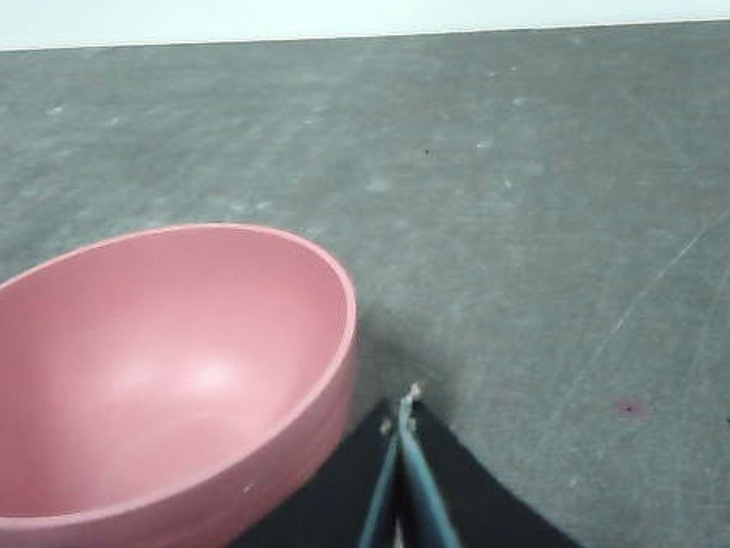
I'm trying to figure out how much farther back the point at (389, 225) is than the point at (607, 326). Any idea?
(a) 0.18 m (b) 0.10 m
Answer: b
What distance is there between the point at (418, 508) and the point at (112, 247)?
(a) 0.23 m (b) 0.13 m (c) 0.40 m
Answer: a
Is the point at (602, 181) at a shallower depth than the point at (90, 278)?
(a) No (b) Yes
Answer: a
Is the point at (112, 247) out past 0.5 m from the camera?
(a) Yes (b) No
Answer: b
